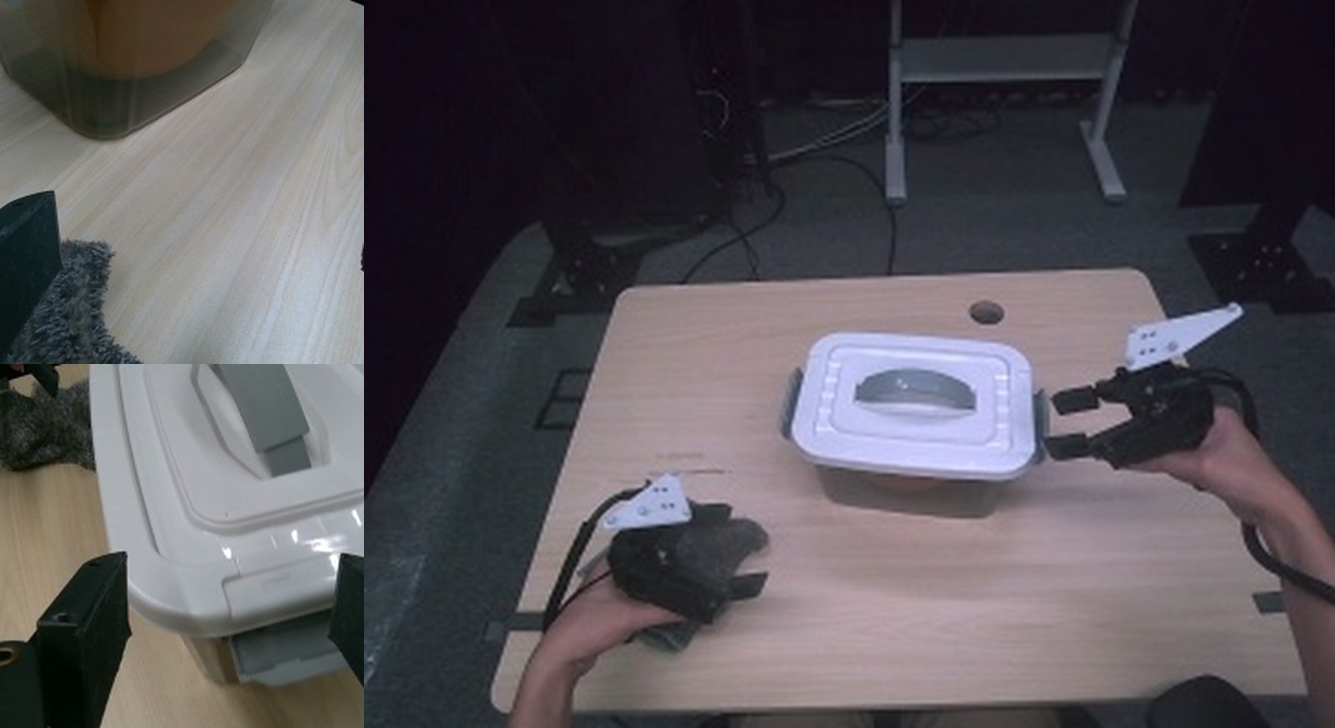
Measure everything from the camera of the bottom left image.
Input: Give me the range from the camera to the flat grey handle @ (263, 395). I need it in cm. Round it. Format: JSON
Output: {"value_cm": 17}
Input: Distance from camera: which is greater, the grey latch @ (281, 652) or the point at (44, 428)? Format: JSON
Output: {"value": "point at (44, 428)"}
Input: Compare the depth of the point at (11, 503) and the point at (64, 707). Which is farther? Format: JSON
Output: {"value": "point at (11, 503)"}
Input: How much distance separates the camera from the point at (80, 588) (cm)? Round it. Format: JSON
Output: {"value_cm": 8}
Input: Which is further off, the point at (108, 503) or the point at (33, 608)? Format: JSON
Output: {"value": "point at (33, 608)"}
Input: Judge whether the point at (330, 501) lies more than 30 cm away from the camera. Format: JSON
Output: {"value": false}
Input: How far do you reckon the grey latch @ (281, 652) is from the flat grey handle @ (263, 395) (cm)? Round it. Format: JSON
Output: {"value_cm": 11}
